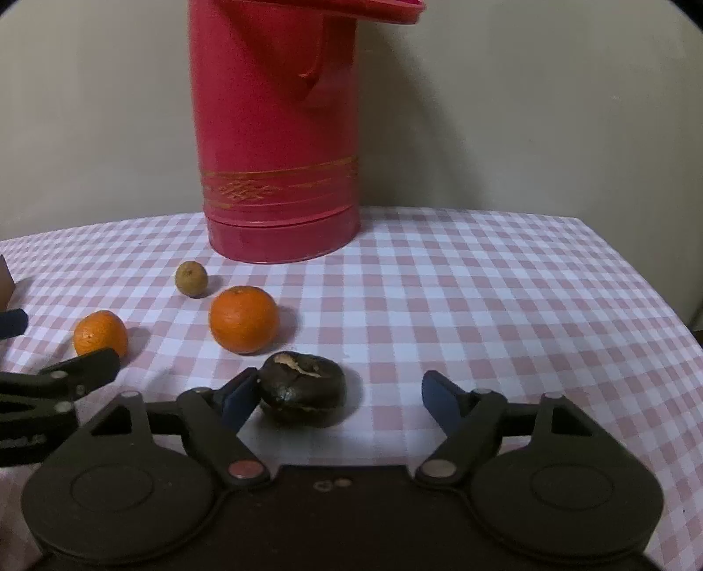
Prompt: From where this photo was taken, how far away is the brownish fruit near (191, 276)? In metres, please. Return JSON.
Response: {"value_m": 0.220}

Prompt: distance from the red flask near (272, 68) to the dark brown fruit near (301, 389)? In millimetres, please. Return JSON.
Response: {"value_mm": 199}

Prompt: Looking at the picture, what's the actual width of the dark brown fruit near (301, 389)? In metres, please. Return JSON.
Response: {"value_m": 0.035}

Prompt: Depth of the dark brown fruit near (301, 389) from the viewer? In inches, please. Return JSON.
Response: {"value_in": 4.8}

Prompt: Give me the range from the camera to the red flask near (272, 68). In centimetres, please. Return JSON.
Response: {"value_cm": 17.6}

